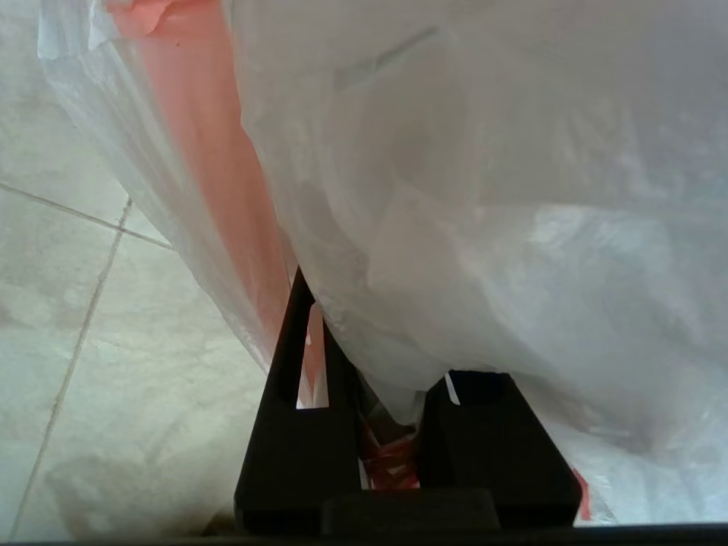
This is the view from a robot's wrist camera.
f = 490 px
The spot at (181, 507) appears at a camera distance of 491 mm.
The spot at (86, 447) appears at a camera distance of 432 mm.
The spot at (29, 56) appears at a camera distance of 296 mm.
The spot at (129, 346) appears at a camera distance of 397 mm.
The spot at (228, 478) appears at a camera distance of 491 mm.
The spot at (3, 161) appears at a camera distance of 314 mm.
